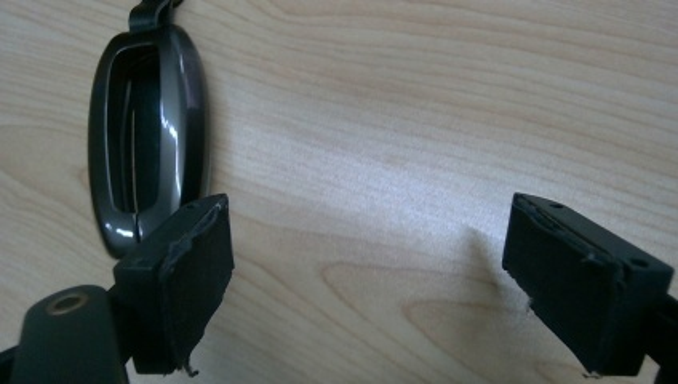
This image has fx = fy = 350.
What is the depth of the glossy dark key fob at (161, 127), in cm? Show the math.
Real span ≈ 3.9 cm
Edge pixels: (91, 129), (207, 126)
Span in the image = √((207 − 91)² + (129 − 126)²) = 116 px
Depth = focal length × real span ÷ span in the image = 350 × 3.9 ÷ 116 = 11.8 cm
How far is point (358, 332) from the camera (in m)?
0.108
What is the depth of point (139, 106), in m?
0.127
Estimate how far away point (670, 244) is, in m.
0.110
